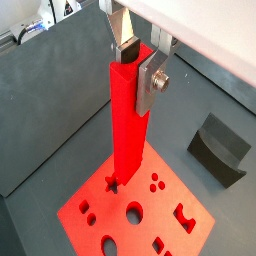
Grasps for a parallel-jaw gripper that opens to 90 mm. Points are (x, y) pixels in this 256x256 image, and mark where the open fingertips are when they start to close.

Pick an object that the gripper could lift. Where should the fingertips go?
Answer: [[197, 161], [214, 149]]

